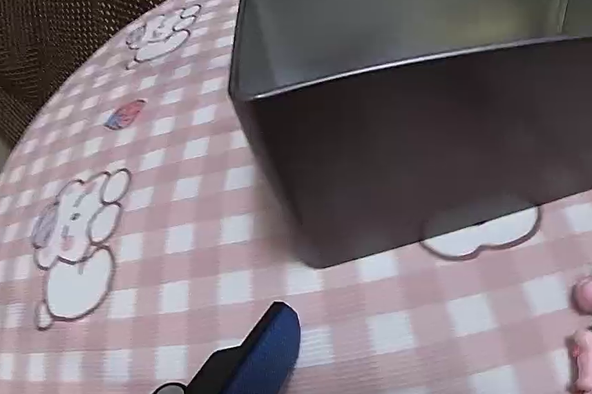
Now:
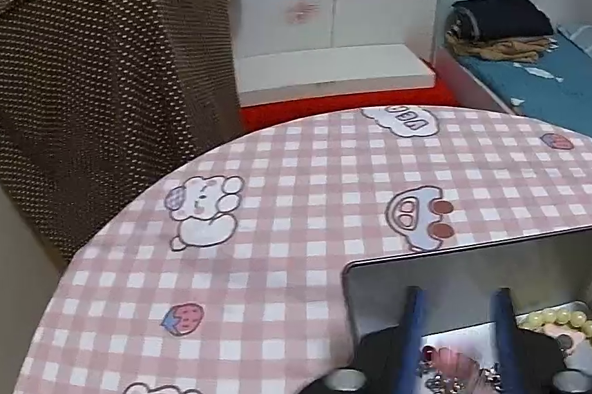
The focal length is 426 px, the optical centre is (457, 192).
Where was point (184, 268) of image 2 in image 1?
[135, 78]
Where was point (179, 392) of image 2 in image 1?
[109, 175]
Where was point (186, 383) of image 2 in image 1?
[116, 166]
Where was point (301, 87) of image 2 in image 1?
out of view
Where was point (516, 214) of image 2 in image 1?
out of view
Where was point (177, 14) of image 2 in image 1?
out of view
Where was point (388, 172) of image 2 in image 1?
out of view
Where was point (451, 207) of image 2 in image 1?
out of view
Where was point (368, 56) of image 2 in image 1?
out of view
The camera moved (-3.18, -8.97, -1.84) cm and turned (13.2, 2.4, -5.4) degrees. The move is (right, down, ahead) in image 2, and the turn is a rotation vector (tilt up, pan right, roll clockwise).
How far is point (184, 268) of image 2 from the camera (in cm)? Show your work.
Same point in image 1: (135, 78)
Lens distortion: too large to triangulate
Estimated depth ≈ 22.1 cm
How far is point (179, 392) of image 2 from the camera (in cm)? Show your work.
Same point in image 1: (109, 175)
Lens distortion: too large to triangulate
Estimated depth ≈ 16.1 cm
